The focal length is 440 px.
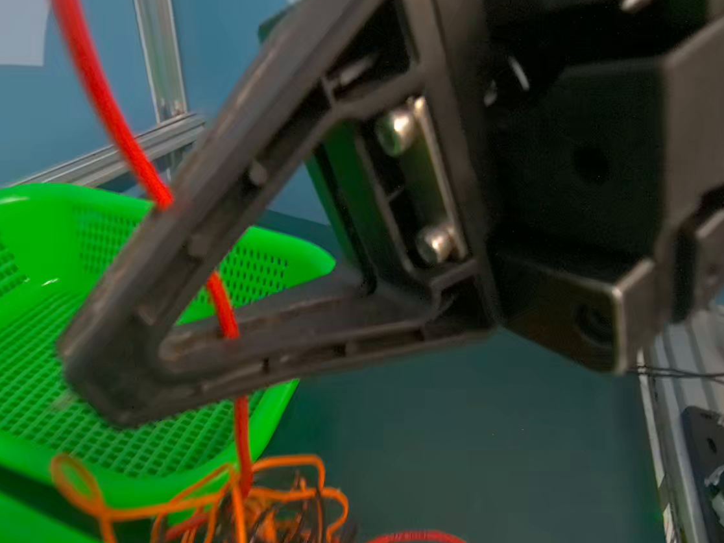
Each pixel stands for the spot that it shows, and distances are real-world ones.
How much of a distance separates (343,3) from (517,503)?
34.8 centimetres

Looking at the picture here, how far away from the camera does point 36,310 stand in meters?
0.433

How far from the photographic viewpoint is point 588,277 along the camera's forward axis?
0.242 feet

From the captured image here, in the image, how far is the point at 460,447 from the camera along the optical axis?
0.356 metres

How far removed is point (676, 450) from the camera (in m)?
0.371

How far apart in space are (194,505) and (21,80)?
1.710 ft

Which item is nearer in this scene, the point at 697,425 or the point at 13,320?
the point at 697,425

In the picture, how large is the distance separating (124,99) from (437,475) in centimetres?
61.4

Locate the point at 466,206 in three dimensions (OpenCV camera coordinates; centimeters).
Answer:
(2.0, -1.1, 8.4)

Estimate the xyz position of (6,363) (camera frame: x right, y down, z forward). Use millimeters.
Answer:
(-316, 77, 375)

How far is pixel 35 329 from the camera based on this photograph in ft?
1.346

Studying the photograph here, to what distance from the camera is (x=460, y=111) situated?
78 mm

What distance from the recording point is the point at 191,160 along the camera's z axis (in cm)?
7.4

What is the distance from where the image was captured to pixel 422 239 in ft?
0.281

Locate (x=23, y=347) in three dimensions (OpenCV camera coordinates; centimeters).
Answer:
(-31.5, 6.7, 39.4)

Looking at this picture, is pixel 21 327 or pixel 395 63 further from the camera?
pixel 21 327

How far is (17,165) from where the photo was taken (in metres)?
0.512

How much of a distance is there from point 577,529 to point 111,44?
2.374 ft

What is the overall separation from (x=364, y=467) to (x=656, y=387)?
0.318m

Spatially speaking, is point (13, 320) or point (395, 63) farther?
point (13, 320)

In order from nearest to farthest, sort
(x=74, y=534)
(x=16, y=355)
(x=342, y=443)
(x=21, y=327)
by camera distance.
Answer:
(x=74, y=534) < (x=342, y=443) < (x=16, y=355) < (x=21, y=327)

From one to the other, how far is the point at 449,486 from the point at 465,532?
1.32 inches

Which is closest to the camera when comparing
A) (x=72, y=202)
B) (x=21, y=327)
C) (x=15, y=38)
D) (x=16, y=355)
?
(x=16, y=355)
